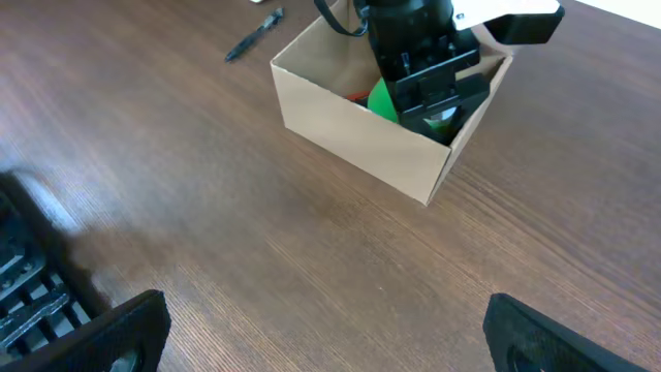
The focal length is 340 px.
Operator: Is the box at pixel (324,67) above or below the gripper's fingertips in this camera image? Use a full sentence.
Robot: The box at pixel (324,67) appears above the gripper's fingertips in the camera image.
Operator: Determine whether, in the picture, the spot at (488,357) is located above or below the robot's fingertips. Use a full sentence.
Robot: In the picture, the spot at (488,357) is below the robot's fingertips.
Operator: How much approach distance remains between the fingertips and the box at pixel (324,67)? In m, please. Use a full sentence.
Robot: Counting only the direction the gripper points, the box at pixel (324,67) is ahead of the jaw tips by 0.360 meters.
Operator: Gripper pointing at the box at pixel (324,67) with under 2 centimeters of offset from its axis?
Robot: No.
